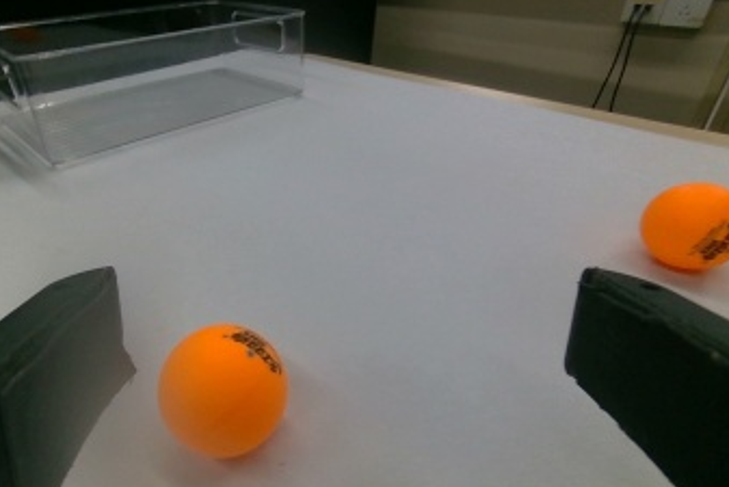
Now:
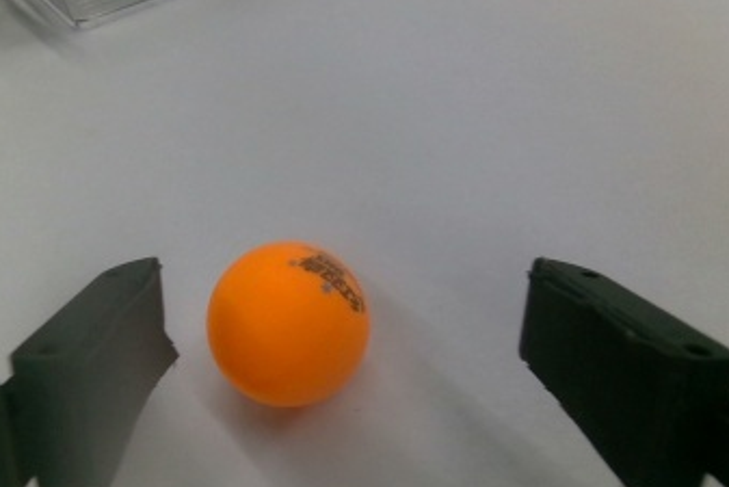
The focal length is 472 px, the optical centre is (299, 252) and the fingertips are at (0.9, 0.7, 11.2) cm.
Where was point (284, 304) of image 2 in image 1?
[217, 366]
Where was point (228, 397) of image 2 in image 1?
[171, 456]
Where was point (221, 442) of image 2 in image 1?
out of view
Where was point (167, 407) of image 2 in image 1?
[115, 464]
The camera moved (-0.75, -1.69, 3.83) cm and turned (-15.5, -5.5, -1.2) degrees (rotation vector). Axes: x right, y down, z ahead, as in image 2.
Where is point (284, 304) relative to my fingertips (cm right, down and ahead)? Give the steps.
Match in image 1: (217, 366)
Lens distortion: small
Without the rotation = (217, 366) rotated by (15.5, 5.5, 1.2) degrees = (264, 234)
Parallax in y = 234 − 304 = -70 px
Pixels from centre = 234 − 252 = -18 px
Depth = (focal length × move down − pixels from centre × move ahead) ÷ parallax = (472 × (-1.69) − (-18) × 3.83) ÷ (-70) = (-797.68 − (-68.94)) ÷ (-70) = -728.74 ÷ (-70) = 10.4 cm
Right of the camera = (x − centre x) × depth ÷ focal length = (284 − 299) × 10.4 ÷ 472 = -0.3 cm
Down from the camera = (y − centre y) × depth ÷ focal length = (304 − 252) × 10.4 ÷ 472 = 1.1 cm
Offset = (right, down, depth) − fingertips = (-0.3, 1.1, 10.4) − (0.9, 0.7, 11.2) = (-1.2, 0.4, -0.8) cm
Would the fingertips close on that exact spot? yes
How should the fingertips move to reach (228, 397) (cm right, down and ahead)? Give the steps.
Match in image 1: (171, 456)
Lens distortion: small
Without the rotation = (171, 456) rotated by (15.5, 5.5, 1.2) degrees = (224, 313)
Parallax in y = 313 − 397 = -84 px
Pixels from centre = 313 − 252 = 61 px
Depth = (focal length × move down − pixels from centre × move ahead) ÷ parallax = (472 × (-1.69) − 61 × 3.83) ÷ (-84) = (-797.68 − 233.63) ÷ (-84) = -1031.31 ÷ (-84) = 12.3 cm
Right of the camera = (x − centre x) × depth ÷ focal length = (228 − 299) × 12.3 ÷ 472 = -1.9 cm
Down from the camera = (y − centre y) × depth ÷ focal length = (397 − 252) × 12.3 ÷ 472 = 3.8 cm
Offset = (right, down, depth) − fingertips = (-1.9, 3.8, 12.3) − (0.9, 0.7, 11.2) = (-2.8, 3.1, 1.1) cm
Would the fingertips close on that exact spot? no
